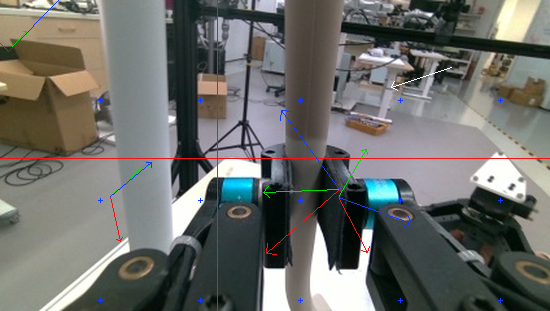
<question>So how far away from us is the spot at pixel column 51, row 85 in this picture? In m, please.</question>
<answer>About 1.64 m.</answer>
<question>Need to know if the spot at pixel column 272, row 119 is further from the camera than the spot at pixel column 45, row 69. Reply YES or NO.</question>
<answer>YES.</answer>
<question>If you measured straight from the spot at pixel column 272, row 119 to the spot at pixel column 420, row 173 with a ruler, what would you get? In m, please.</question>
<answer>About 1.50 m.</answer>
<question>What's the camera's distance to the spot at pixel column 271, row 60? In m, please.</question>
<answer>About 5.11 m.</answer>
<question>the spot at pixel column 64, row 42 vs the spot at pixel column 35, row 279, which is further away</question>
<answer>The spot at pixel column 64, row 42.</answer>
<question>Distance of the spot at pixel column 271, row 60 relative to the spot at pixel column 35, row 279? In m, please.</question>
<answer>About 4.69 m.</answer>
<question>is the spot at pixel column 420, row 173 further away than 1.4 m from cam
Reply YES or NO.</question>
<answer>YES.</answer>
